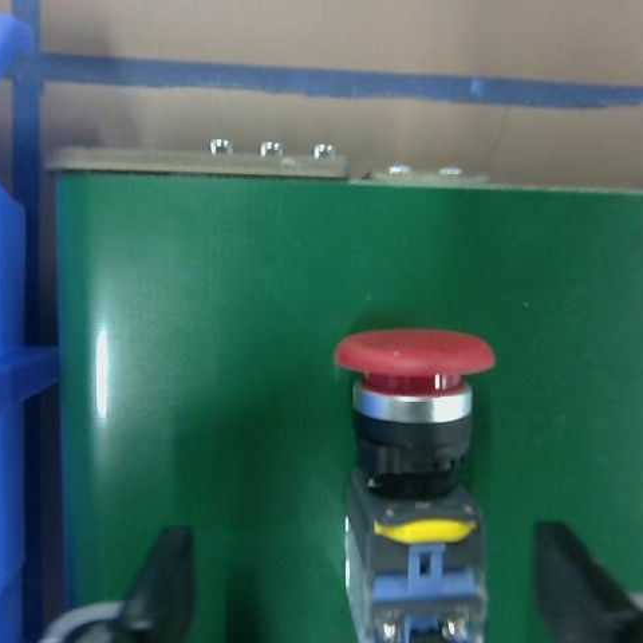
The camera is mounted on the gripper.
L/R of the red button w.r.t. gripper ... right
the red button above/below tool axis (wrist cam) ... up: 0.049 meters
